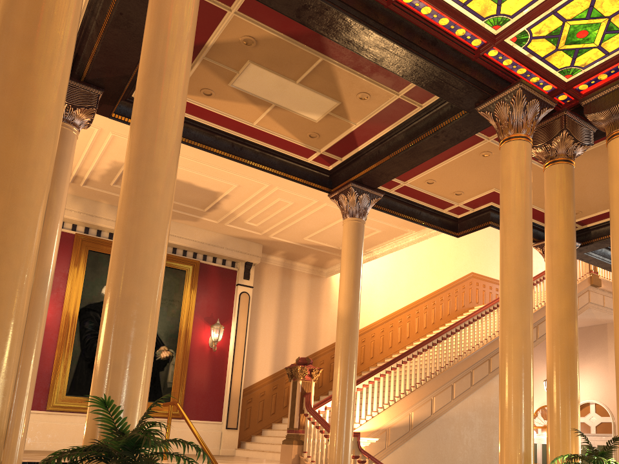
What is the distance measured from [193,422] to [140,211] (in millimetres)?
8894

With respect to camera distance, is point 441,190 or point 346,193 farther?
point 441,190

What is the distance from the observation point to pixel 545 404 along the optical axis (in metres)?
16.7

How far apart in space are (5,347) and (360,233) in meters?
6.81

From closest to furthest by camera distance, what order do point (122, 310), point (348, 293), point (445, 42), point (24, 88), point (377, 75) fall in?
point (24, 88)
point (122, 310)
point (445, 42)
point (377, 75)
point (348, 293)

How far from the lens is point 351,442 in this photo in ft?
25.7

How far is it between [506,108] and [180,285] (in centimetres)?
806

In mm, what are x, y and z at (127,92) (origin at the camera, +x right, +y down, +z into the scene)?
(-2314, -1719, 7721)

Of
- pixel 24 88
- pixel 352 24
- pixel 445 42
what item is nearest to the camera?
pixel 24 88

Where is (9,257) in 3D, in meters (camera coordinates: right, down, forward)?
(-1.32, 0.12, 2.60)

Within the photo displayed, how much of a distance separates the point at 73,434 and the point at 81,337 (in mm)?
1849

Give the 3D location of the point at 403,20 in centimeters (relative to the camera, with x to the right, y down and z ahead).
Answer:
(94, -211, 607)

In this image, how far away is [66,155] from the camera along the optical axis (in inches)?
274

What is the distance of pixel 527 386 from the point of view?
5.42m

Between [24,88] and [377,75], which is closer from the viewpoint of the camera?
[24,88]

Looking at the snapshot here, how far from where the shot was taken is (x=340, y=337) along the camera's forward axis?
8.36 m

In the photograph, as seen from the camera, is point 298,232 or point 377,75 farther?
point 298,232

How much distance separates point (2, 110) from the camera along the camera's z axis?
9.17 ft

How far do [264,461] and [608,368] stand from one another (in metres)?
11.2

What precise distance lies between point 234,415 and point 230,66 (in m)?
7.68

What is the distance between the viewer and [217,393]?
12065 mm

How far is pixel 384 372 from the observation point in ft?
33.2

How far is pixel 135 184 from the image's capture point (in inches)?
155
